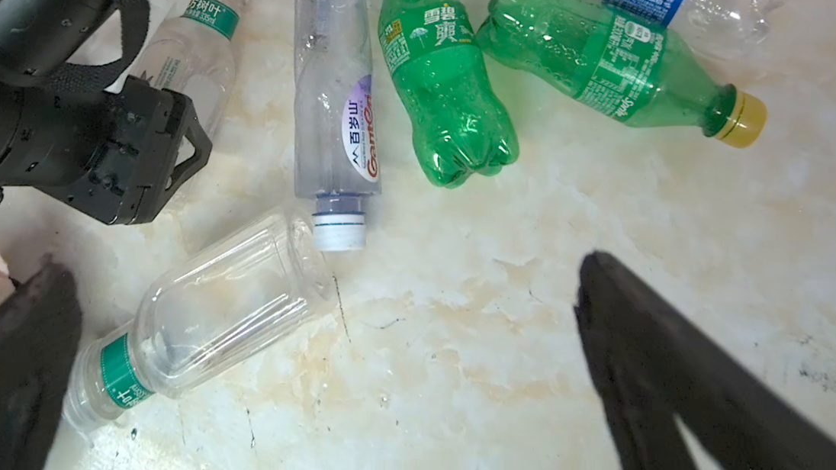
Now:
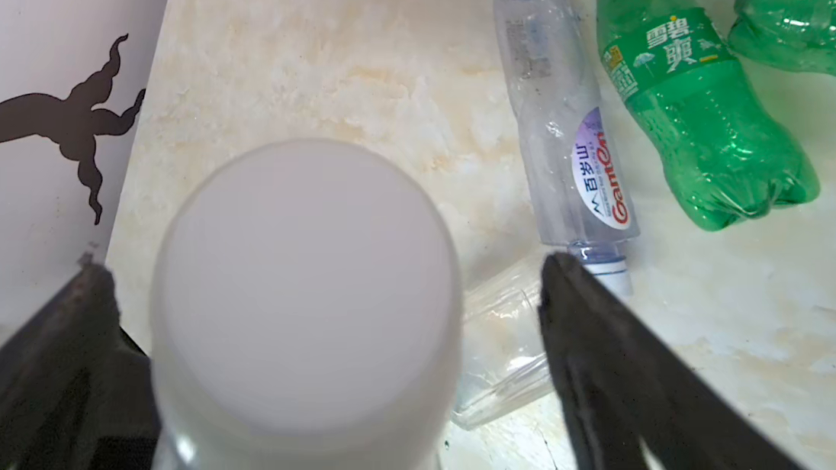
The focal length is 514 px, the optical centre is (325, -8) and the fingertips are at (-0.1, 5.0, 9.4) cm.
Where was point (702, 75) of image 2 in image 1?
[458, 54]
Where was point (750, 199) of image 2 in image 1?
[477, 157]
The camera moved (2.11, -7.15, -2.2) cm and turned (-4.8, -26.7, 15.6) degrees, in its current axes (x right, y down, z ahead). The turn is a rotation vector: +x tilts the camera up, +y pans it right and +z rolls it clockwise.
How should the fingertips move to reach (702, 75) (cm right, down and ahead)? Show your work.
Same point in image 1: (458, 54)
Lens distortion: small
Corrected for the turn = (458, 54) rotated by (4.8, 26.7, -15.6) degrees = (781, -66)
Disparity in y = -66 - 75 = -141 px
Pixels from centre = -66 - (-8) = -58 px
Depth = (focal length * move down - pixels from centre * move ahead) / disparity = (514 * (-7.15) - (-58) * (-2.2)) / (-141) = (-3675.1 - 127.6) / (-141) = -3802.7 / (-141) = 27.0 cm
Right of the camera ≈ 19.9 cm
Down from the camera ≈ 4.1 cm
Offset = (right, down, depth) - fingertips = (19.9, 4.1, 27.0) - (-0.1, 5.0, 9.4) = (20.0, -0.9, 17.6) cm
Is that point where the fingertips would close? no
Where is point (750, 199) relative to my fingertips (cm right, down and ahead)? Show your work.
Same point in image 1: (477, 157)
Lens distortion: small
Corrected for the turn = (477, 157) rotated by (4.8, 26.7, -15.6) degrees = (848, 57)
Disparity in y = 57 - 199 = -142 px
Pixels from centre = 57 - (-8) = 65 px
Depth = (focal length * move down - pixels from centre * move ahead) / disparity = (514 * (-7.15) - 65 * (-2.2)) / (-142) = (-3675.1 - (-143)) / (-142) = -3532.1 / (-142) = 24.9 cm
Right of the camera ≈ 20.6 cm
Down from the camera ≈ 9.4 cm
Offset = (right, down, depth) - fingertips = (20.6, 9.4, 24.9) - (-0.1, 5.0, 9.4) = (20.7, 4.4, 15.5) cm
Is that point where the fingertips would close? no
